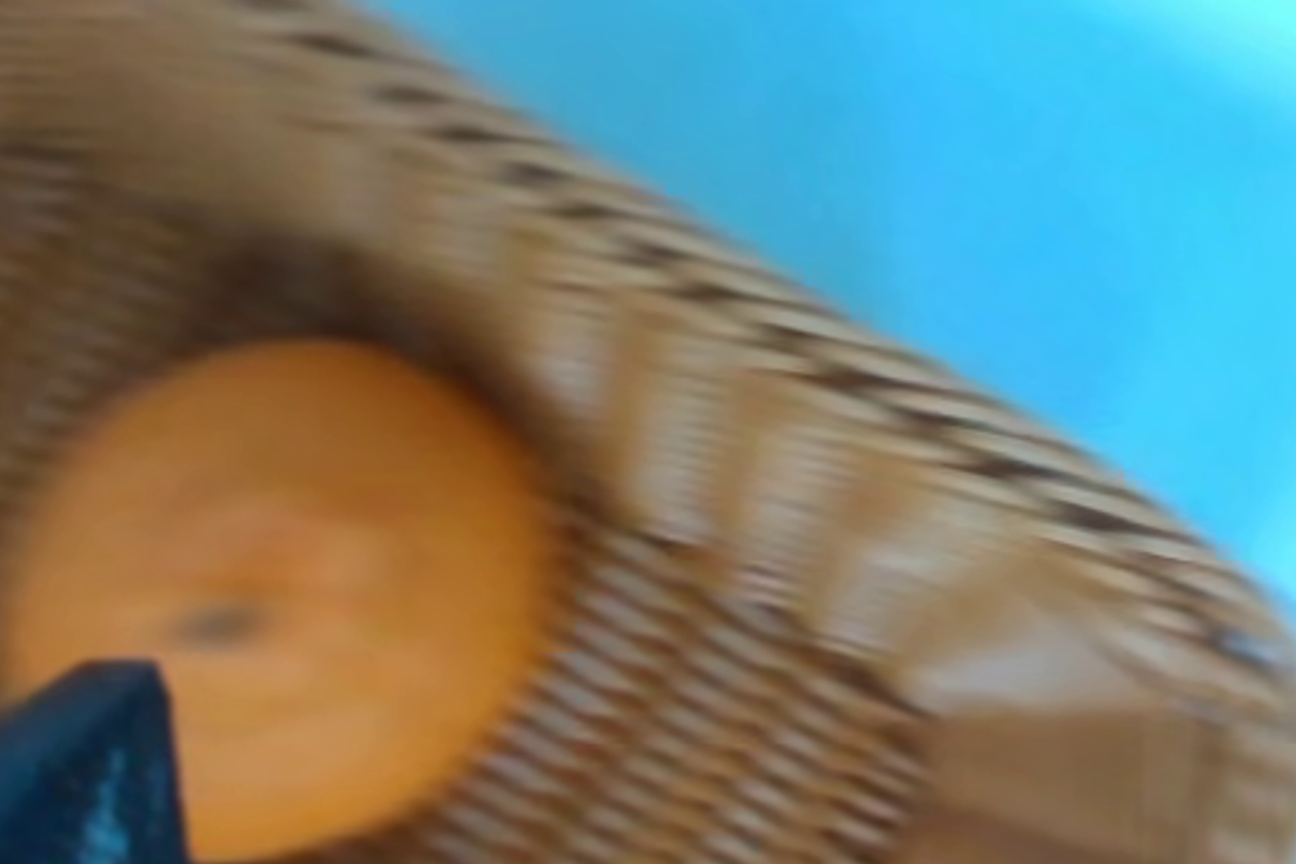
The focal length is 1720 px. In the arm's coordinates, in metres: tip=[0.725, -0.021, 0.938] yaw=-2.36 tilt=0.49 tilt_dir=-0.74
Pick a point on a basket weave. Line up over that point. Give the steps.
Basket weave: pixel (908, 725)
Going straight down, the gripper lands at: (809, 615)
Gap right in the picture ≈ 0.018 m
Gap up in the picture ≈ -0.022 m
Picture right, in the arm's axes = (cos(yaw), sin(yaw)) = (cos(-2.36), sin(-2.36)) = (-0.710, -0.704)
Picture up, in the arm's axes = (-sin(yaw), cos(yaw)) = (0.704, -0.710)
Move = gap right * picture right + gap up * picture up = 0.018 * (-0.710, -0.704) + (-0.022) * (0.704, -0.710) = (-0.028, 0.003) m
New position = tip + move = (0.725, -0.021) + (-0.028, 0.003) = (0.697, -0.018) m
Length of the move = sqrt((-0.028)^2 + 0.003^2) = 0.028 m
Lined up before moving (within 0.02 m)? 0.028 >= 0.02, so no
